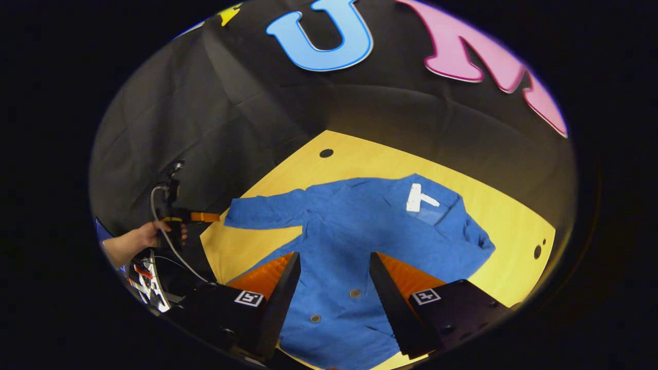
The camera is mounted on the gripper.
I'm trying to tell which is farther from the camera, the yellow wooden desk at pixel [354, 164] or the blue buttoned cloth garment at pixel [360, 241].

yellow wooden desk

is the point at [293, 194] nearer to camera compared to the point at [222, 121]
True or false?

True

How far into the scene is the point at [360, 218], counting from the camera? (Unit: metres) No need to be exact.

0.38

